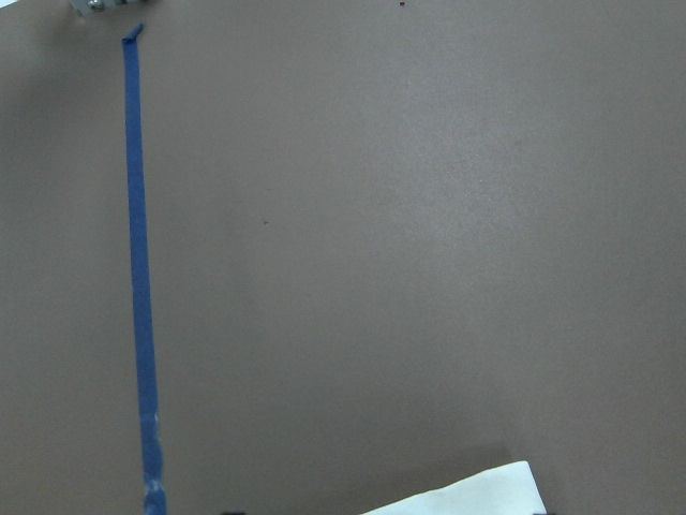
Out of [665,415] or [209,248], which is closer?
[665,415]

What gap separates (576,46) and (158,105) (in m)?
0.265

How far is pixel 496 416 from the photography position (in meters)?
0.235

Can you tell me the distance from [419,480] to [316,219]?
0.470 feet

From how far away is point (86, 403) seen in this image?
0.255 metres

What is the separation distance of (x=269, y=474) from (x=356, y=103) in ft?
0.703

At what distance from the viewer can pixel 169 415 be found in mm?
249

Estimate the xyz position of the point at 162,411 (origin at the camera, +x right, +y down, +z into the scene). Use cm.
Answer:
(-9.2, 7.8, 25.0)

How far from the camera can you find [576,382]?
0.237 m

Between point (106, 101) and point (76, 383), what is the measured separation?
0.181 m

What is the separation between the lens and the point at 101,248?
286 millimetres

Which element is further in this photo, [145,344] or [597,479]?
[145,344]

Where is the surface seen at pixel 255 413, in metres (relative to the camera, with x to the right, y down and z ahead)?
(-0.044, 0.078, 0.245)

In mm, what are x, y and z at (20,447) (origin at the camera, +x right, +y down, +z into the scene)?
(-164, 97, 250)

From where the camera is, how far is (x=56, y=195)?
0.302 metres

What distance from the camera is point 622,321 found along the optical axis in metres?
0.245

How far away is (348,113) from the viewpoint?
0.303 metres

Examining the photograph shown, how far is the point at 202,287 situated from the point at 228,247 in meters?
0.026

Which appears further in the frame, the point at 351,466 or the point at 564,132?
the point at 564,132

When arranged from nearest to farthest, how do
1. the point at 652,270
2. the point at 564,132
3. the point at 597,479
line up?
the point at 597,479
the point at 652,270
the point at 564,132

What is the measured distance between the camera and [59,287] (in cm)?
28.0

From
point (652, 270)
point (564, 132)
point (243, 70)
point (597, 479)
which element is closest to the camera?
point (597, 479)

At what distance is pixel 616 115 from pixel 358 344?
0.654 ft
